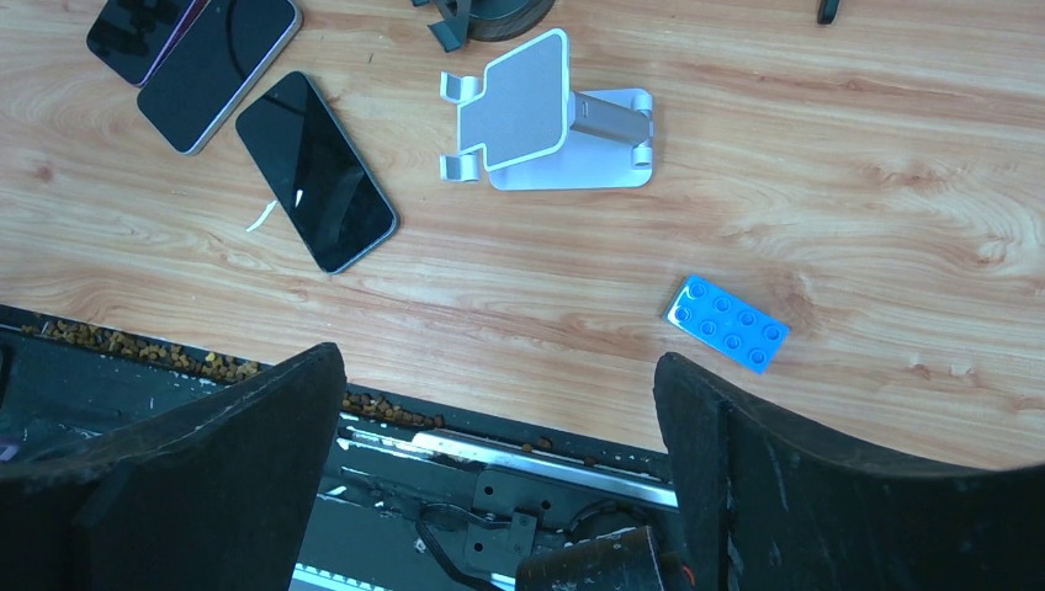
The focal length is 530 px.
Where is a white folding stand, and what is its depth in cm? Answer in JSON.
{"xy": [563, 138], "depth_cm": 26.7}
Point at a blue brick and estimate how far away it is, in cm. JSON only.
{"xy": [746, 335], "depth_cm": 30.6}
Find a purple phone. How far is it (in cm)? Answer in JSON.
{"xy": [139, 27], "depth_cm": 41.8}
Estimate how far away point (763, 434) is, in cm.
8.4
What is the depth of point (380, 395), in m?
0.394
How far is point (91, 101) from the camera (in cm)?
43.4
